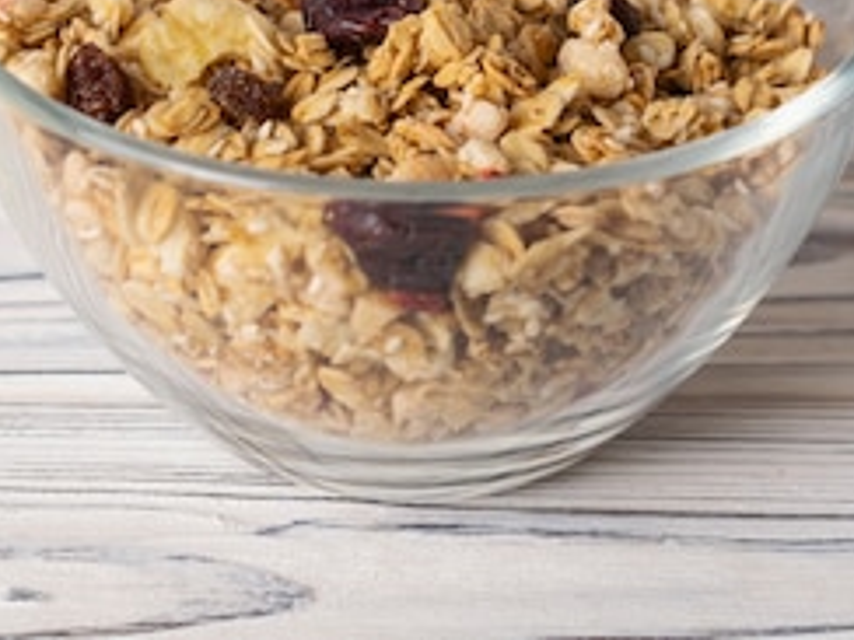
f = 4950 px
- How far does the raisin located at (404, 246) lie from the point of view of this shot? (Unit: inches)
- Around 27.8 in.
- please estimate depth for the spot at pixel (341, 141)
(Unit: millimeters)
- Around 732 mm.
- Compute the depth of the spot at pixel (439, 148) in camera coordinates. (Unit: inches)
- Around 28.7 in.
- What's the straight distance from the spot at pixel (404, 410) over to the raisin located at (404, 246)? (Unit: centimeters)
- Around 3.1 cm.
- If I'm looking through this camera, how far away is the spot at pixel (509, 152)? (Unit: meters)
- Around 0.729 m.
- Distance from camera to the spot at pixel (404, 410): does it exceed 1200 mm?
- Nope.
